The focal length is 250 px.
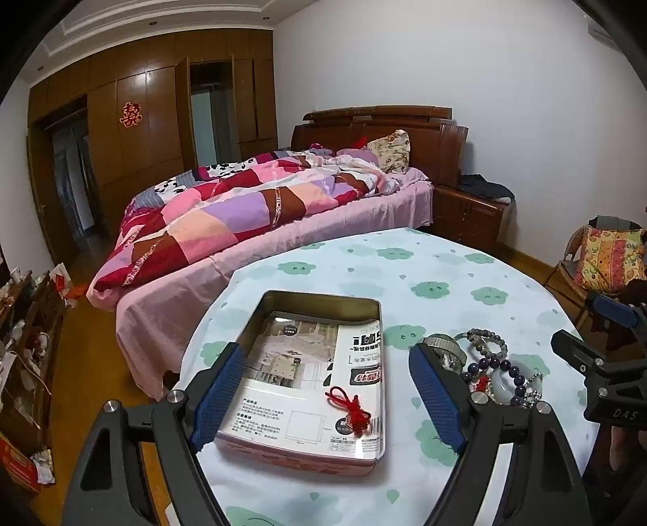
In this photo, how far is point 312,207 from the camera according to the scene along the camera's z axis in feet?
3.62

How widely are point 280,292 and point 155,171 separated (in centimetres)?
317.4

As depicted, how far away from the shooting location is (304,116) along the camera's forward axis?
99.23 inches

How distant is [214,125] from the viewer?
3.11 meters

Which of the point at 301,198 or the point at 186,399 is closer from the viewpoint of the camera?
the point at 186,399

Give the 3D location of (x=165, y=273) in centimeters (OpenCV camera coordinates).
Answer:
(-54.8, -1.8, 72.2)

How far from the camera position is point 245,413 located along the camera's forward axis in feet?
0.69

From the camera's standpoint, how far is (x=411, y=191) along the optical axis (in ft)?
4.85

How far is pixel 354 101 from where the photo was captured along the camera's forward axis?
2.08 m

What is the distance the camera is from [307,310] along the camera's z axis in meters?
0.33

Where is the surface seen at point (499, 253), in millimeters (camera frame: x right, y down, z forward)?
(1323, -192, 1562)

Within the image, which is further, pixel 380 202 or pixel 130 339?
pixel 380 202

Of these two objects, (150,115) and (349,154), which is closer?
(349,154)

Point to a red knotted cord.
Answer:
[352, 409]

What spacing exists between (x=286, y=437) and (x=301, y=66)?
11.720 feet

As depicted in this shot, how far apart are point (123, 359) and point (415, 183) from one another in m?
2.12

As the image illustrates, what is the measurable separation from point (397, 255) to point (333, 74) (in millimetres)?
2736

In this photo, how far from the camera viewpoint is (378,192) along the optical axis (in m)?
1.37
